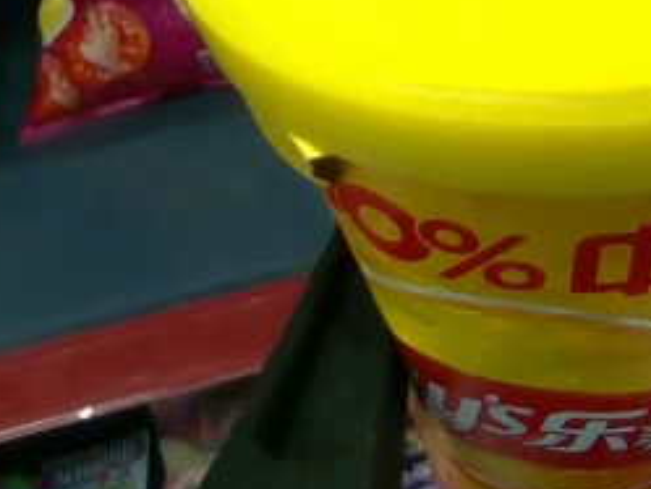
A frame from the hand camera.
Which one is more distant from the lens: the spot at <145, 244> or the spot at <618, 370>?
Answer:
the spot at <145, 244>
Which one is more distant from the lens: the spot at <152, 137> or the spot at <634, 406>?
Answer:
the spot at <152, 137>
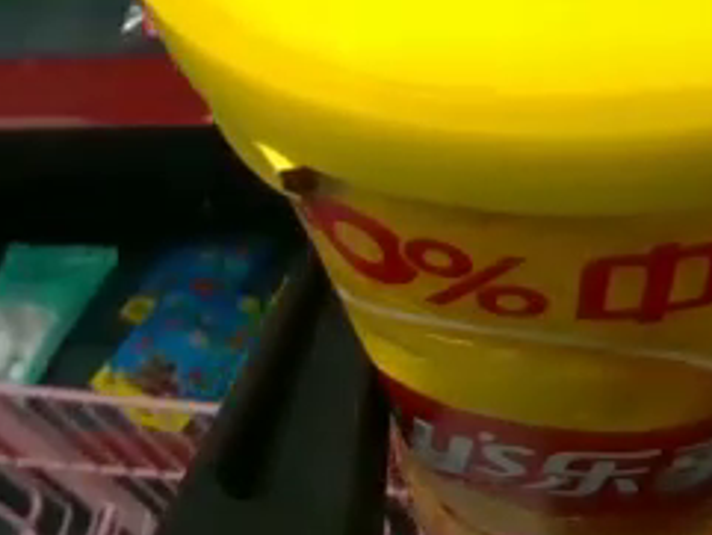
Which one is more distant from the lens: the spot at <66, 72> or the spot at <231, 261>?
Answer:
the spot at <231, 261>
Which one is more distant from the lens: the spot at <78, 288> or the spot at <559, 415>?
Answer:
the spot at <78, 288>
